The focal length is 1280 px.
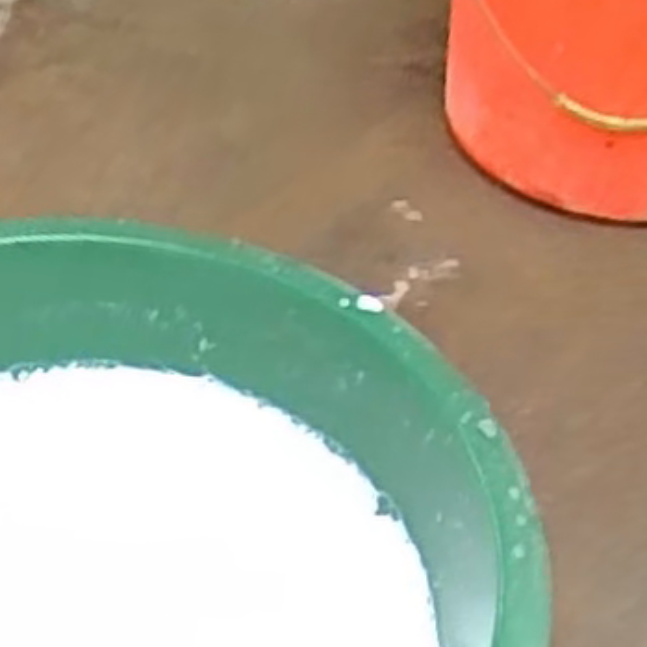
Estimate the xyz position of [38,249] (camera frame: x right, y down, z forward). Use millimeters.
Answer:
(-153, -40, 694)

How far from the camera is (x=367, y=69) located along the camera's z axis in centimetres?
110.3

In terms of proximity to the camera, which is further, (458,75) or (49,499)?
(458,75)

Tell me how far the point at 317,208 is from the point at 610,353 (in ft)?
0.815

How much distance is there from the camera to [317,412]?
698 mm

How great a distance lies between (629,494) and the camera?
76.7cm

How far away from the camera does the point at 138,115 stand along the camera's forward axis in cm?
101.7

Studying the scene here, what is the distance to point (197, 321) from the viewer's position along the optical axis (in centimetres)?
71.2

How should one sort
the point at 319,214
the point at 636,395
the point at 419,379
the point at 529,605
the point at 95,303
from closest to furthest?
1. the point at 529,605
2. the point at 419,379
3. the point at 95,303
4. the point at 636,395
5. the point at 319,214

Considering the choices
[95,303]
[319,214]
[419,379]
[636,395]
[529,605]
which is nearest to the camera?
[529,605]

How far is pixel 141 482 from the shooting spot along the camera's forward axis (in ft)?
2.342

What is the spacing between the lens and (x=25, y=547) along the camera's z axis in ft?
2.282

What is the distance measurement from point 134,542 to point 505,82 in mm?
435

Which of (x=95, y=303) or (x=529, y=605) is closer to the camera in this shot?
(x=529, y=605)

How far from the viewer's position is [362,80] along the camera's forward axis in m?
1.088

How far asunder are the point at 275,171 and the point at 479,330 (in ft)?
0.766

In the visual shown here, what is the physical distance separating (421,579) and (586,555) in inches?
4.79

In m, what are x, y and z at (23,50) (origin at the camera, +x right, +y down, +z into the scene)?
(-0.251, -0.228, 1.076)

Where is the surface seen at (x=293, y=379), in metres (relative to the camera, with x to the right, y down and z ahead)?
(-0.016, 0.030, 0.697)

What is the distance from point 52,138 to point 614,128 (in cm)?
42.8

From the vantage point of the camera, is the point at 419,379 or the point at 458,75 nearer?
the point at 419,379

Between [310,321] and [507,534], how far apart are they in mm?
174

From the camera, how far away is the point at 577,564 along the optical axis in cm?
71.6
